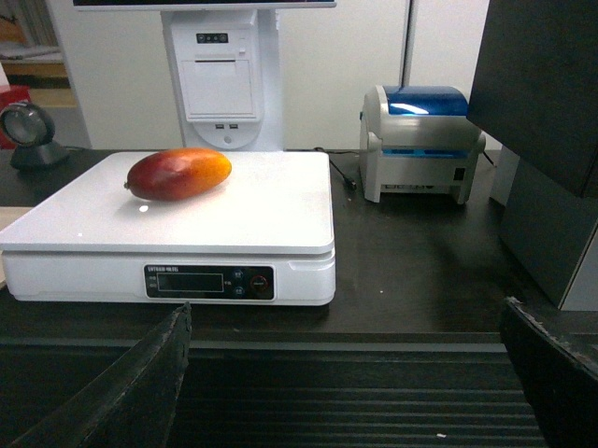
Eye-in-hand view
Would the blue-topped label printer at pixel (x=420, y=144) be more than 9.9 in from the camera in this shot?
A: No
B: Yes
B

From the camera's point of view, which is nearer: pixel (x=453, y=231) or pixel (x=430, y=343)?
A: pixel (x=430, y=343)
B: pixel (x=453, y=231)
A

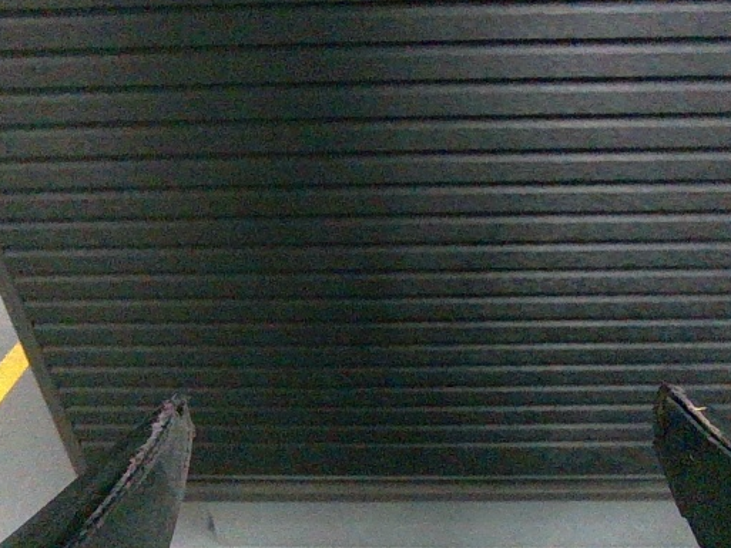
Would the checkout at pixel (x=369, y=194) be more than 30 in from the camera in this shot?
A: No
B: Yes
A

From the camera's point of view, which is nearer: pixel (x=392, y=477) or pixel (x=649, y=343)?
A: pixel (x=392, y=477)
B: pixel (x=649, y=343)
B

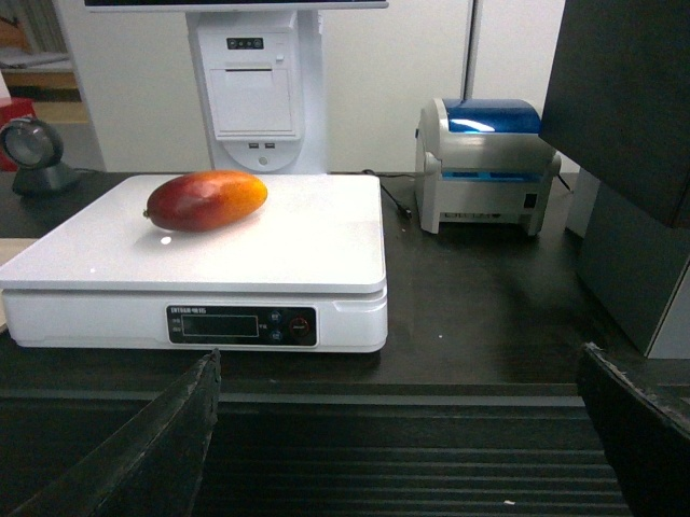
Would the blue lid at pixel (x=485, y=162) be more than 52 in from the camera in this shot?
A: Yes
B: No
B

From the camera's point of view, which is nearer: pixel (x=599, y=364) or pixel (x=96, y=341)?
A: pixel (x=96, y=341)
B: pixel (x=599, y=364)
B

